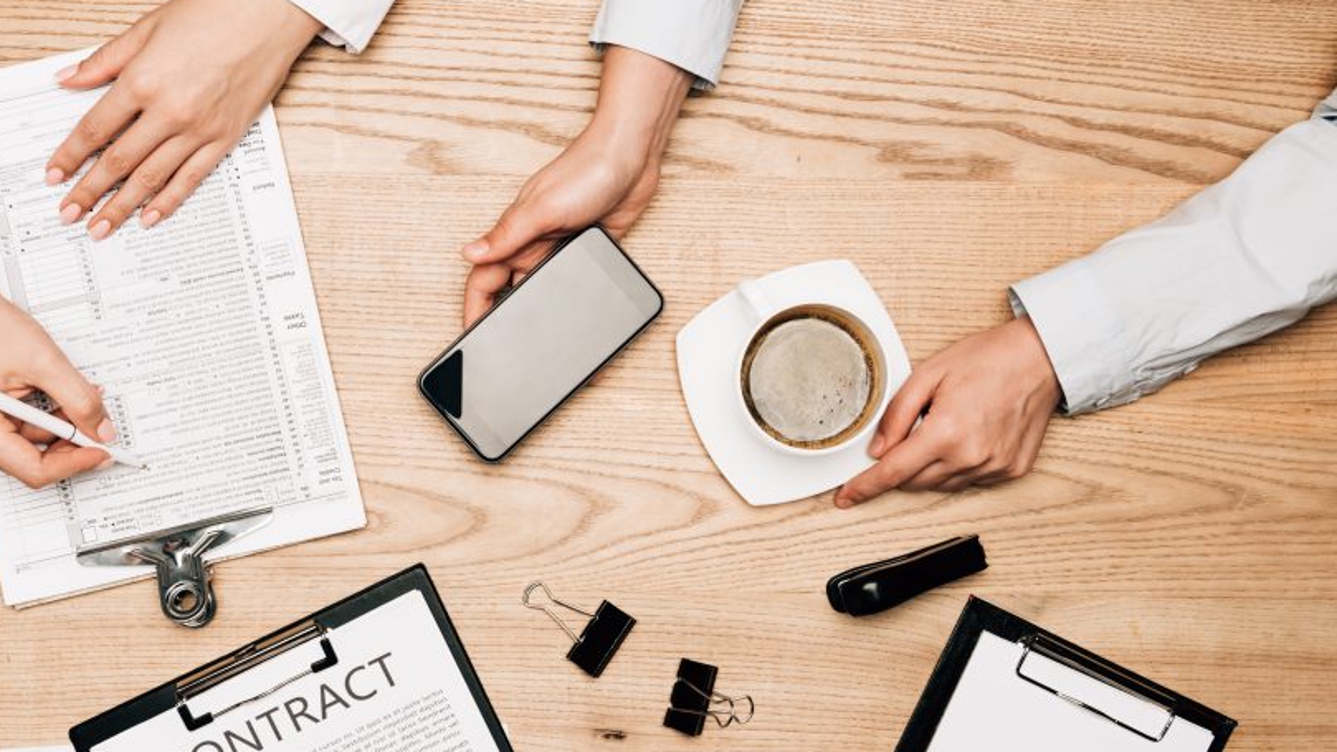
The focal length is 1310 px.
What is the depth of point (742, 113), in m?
0.771
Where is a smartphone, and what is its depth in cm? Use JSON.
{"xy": [541, 342], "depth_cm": 75.1}
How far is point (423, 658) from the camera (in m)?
0.755
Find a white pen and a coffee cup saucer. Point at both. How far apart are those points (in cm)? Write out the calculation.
White pen: at (37, 417), depth ≈ 71.9 cm
Coffee cup saucer: at (726, 399), depth ≈ 75.3 cm
Gap in the image plane ≈ 38.5 cm
Depth gap = 75.3 − 71.9 = 3.4 cm
Straight-line distance = √(gap in the image plane² + depth gap²) = √(38.5² + 3.4²) = 38.6 cm
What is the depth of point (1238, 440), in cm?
76.2
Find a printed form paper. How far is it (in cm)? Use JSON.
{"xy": [152, 337], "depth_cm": 76.3}
